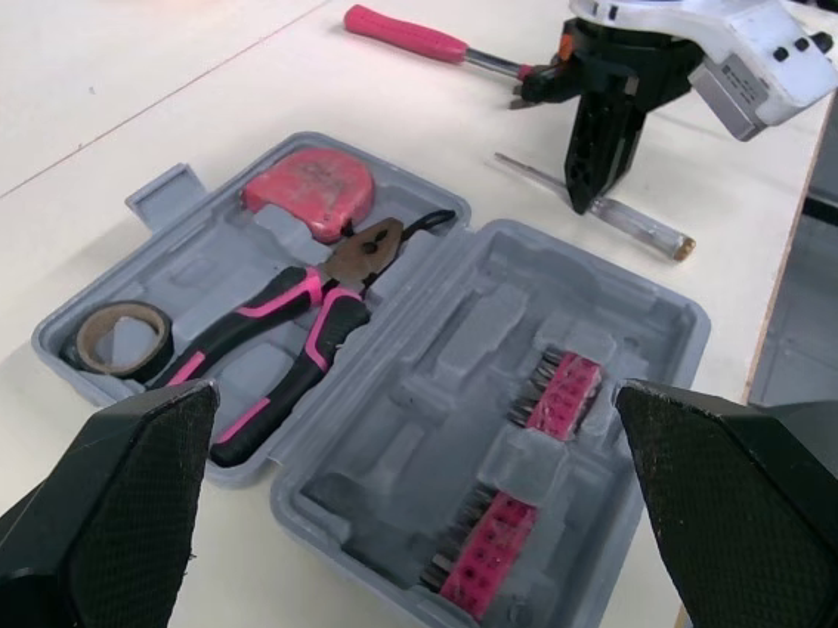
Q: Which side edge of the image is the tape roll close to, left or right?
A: Left
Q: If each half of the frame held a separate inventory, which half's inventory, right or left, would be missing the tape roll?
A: Right
